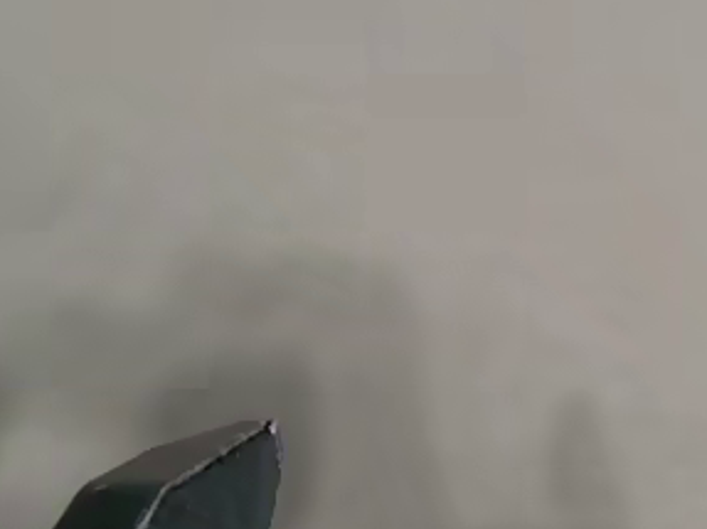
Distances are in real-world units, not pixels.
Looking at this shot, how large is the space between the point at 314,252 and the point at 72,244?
0.05 metres

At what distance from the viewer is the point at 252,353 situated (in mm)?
183

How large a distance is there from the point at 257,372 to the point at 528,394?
0.201ft

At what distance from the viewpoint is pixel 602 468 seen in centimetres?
20.2

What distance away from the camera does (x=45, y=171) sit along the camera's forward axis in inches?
7.40

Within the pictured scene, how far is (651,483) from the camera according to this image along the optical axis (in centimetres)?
20.5

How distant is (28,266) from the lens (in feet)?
0.57

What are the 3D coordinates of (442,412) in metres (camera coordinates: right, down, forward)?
(0.018, 0.030, 0.193)

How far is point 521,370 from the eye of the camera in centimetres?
20.9

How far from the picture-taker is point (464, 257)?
0.22m

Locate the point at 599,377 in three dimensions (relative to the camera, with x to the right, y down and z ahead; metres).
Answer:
(0.057, 0.027, 0.218)

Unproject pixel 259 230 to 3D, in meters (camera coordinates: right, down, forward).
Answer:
(-0.018, -0.006, 0.201)

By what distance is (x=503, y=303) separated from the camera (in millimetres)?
218

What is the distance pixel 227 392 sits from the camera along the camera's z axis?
176mm
